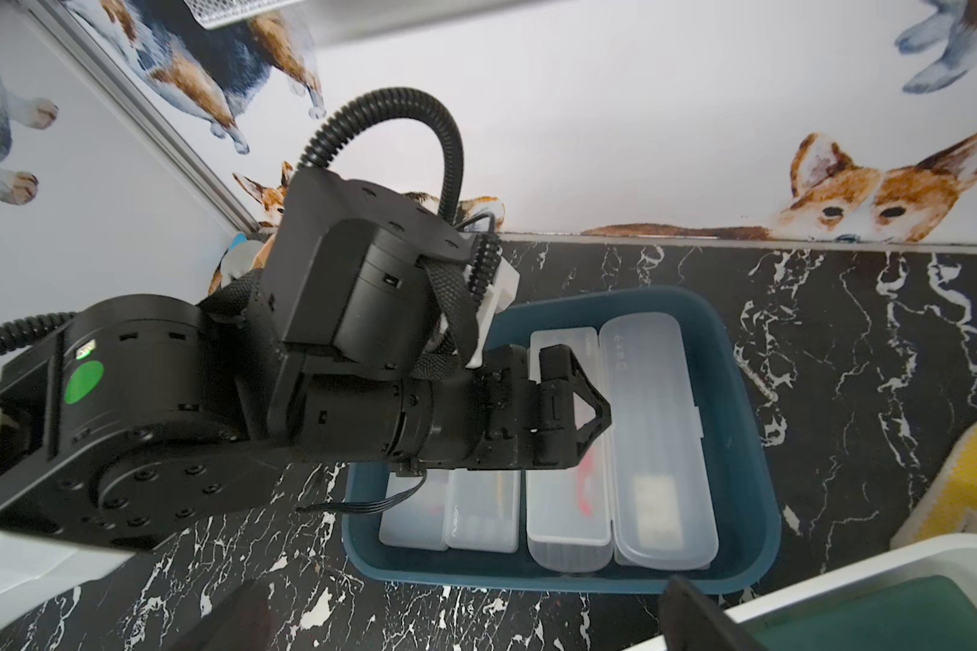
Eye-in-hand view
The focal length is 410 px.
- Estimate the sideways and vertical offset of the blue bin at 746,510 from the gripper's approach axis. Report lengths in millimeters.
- right 209 millimeters / down 137 millimeters
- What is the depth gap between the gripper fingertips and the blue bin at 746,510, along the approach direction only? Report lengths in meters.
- 0.166 meters
